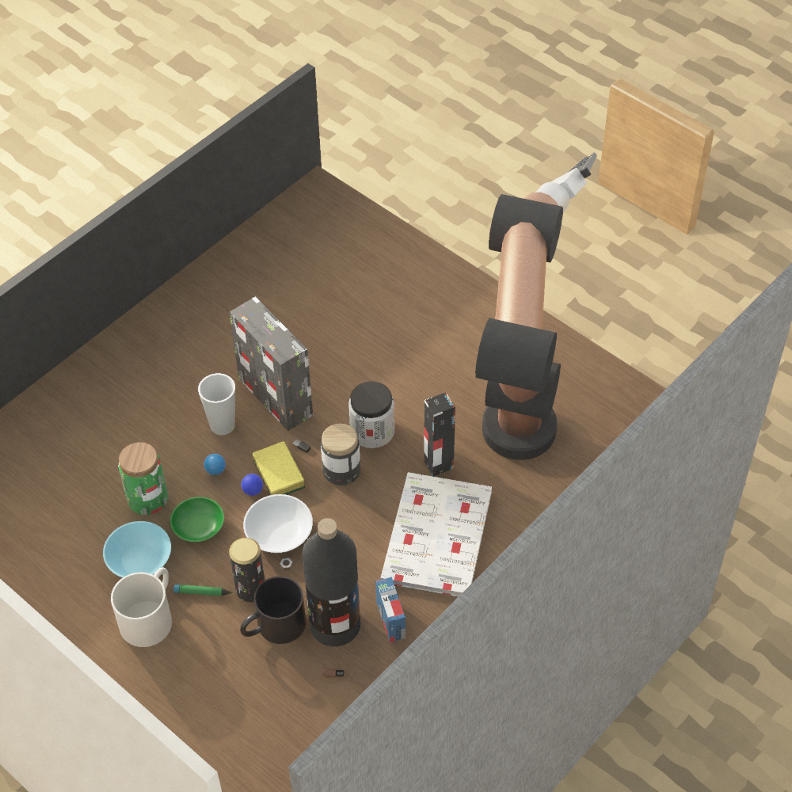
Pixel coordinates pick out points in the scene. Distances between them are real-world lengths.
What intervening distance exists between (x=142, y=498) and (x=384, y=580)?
470mm

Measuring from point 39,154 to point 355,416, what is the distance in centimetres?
188.4

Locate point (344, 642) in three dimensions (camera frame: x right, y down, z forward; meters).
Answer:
(-0.089, 0.422, 2.730)

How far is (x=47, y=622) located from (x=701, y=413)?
108.3 cm

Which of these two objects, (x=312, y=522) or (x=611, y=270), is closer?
(x=312, y=522)

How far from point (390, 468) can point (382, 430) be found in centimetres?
7.3

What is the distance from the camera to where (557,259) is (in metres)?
4.16

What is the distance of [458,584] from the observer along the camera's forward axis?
278.7 cm

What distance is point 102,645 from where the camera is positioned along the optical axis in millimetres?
2740

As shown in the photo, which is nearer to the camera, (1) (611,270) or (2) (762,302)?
(2) (762,302)

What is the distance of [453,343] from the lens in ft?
10.31

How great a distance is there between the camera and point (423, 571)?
2.81 metres

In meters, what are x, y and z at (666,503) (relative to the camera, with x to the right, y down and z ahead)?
(0.463, 0.184, 2.728)

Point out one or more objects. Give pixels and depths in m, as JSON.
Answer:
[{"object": "mug", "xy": [277, 611], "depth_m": 2.773}]

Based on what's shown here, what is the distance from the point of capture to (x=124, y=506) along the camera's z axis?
9.563 feet

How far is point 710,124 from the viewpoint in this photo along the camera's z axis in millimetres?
4459

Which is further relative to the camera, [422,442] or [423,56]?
[423,56]

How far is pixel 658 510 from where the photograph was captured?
2.71 metres
